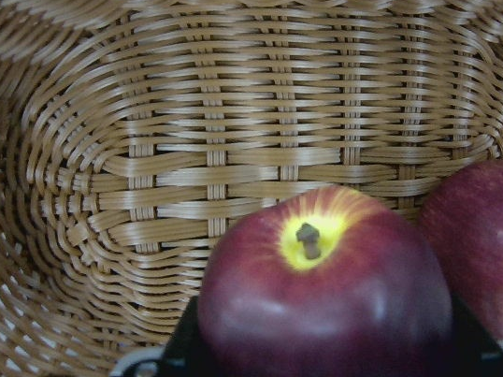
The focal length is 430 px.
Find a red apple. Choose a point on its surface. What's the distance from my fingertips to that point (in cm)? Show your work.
Where the fingertips would meet: pixel (321, 309), depth ≈ 16.0 cm
Red apple: pixel (347, 299), depth ≈ 11.4 cm
Forward = object depth - fingertip depth = 11.4 - 16.0 = -4.6 cm
Right of the fingertips ≈ 0.3 cm
Down from the fingertips ≈ -1.9 cm
Distance = sqrt(forward^2 + right^2 + down^2) = sqrt((-4.6)^2 + 0.3^2 + (-1.9)^2) = 5.0 cm
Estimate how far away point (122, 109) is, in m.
0.191
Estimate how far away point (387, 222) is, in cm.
13.8
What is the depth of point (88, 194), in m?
0.196
